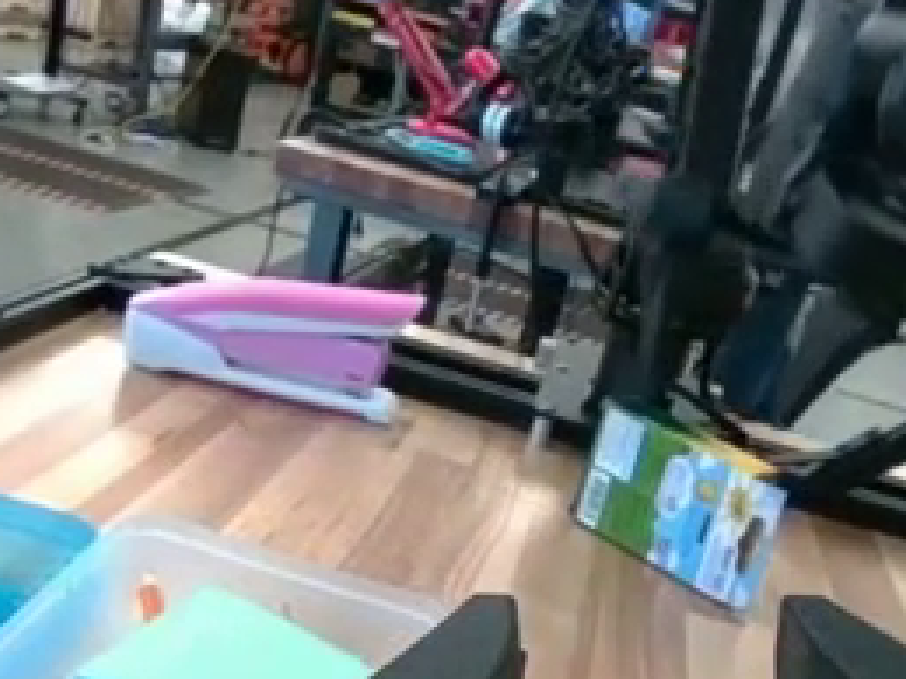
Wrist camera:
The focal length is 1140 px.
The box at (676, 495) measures 7.0 centimeters across.
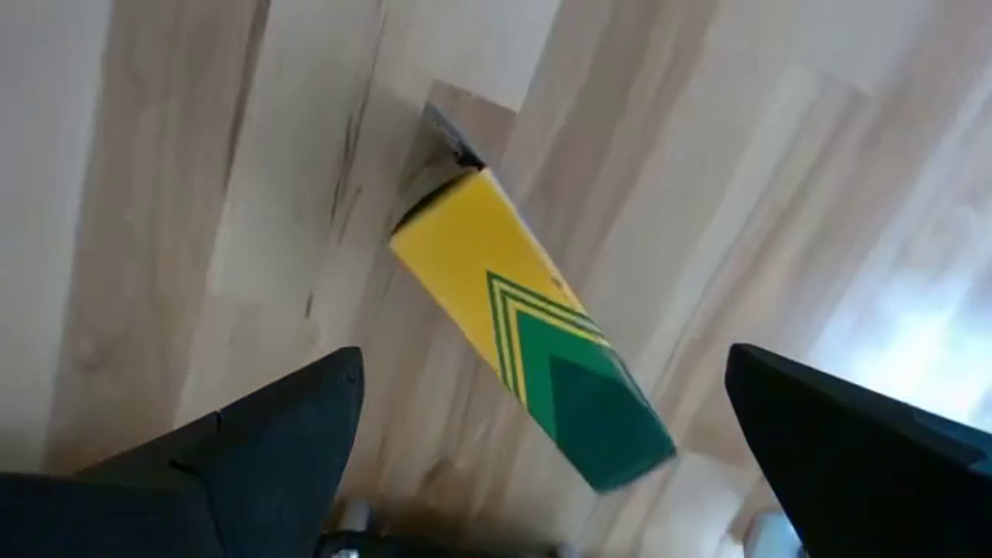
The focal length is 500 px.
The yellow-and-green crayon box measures 2.8 centimeters across.
